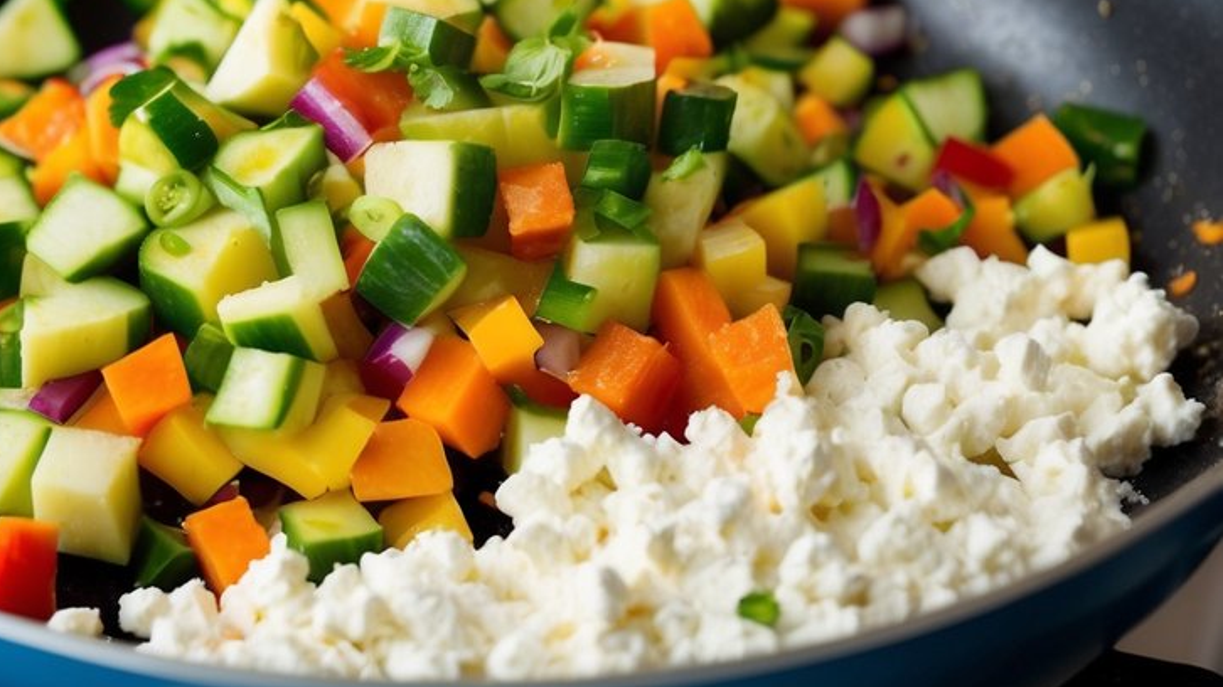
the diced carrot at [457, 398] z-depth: 55.2 centimeters
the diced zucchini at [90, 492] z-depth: 54.2 centimeters
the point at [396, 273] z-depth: 55.1 centimeters
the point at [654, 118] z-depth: 59.0 centimeters
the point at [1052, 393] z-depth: 54.7 centimeters
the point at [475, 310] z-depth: 56.2 centimeters
